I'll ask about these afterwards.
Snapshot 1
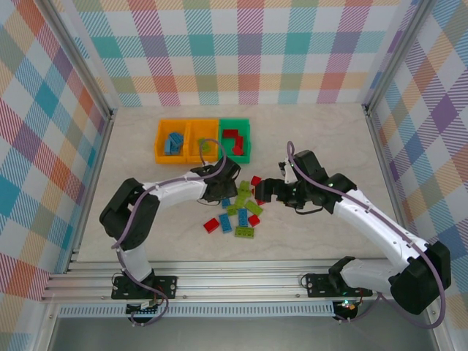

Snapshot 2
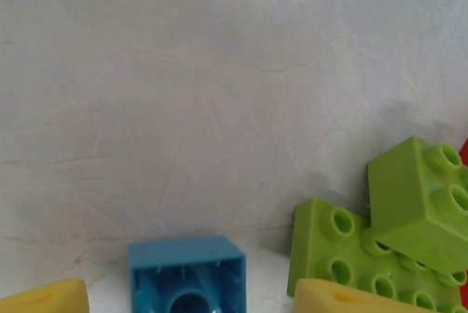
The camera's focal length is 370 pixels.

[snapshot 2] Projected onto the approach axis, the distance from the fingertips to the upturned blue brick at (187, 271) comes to 9 mm.
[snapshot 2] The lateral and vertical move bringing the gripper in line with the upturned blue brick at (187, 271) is 1 mm to the left and 0 mm up.
